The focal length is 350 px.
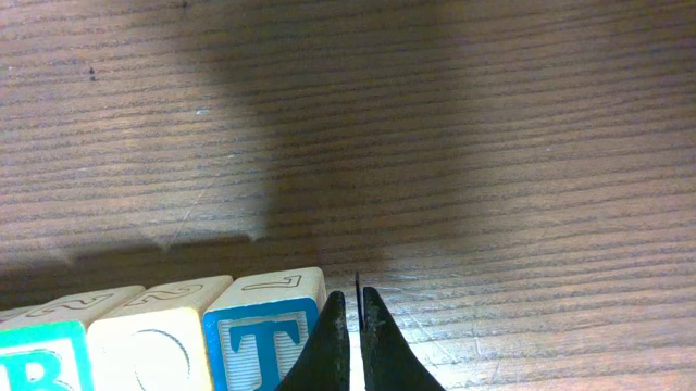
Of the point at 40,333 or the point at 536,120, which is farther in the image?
the point at 536,120

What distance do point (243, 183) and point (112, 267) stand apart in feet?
0.175

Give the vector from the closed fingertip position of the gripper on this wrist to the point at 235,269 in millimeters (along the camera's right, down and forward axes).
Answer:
(-37, -9, 25)

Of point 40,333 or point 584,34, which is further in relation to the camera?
point 584,34

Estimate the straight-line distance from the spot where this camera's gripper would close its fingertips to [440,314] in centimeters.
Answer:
4.3

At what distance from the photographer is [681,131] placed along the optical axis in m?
0.120

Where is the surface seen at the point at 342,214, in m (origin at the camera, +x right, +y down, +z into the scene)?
(-0.001, 0.007, 0.119)

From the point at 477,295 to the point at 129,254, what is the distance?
0.120 m

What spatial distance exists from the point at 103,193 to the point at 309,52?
8.4cm

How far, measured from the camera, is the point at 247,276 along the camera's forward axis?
0.120 m

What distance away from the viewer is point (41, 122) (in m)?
0.117

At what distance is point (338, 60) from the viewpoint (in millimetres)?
117

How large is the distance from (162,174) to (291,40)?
6.2 centimetres

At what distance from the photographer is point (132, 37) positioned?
11.6 centimetres

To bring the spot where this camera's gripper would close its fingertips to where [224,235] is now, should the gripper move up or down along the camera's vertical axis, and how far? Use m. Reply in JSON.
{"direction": "up", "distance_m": 0.021}

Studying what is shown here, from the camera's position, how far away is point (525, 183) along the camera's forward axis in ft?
0.393

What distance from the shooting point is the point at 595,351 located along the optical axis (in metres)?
0.123

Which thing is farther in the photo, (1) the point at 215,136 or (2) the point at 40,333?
(1) the point at 215,136

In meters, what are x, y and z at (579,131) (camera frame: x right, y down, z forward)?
(0.080, -0.021, 0.119)

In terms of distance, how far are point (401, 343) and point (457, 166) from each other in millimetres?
69

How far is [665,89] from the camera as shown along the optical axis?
0.390 ft

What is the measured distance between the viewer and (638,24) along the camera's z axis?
0.118 metres

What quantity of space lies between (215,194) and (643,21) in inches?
6.11

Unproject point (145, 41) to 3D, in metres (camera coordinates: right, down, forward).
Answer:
(-0.066, -0.051, 0.116)

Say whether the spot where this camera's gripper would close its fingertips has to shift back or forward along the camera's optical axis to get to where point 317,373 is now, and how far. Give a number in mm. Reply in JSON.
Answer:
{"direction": "back", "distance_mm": 36}
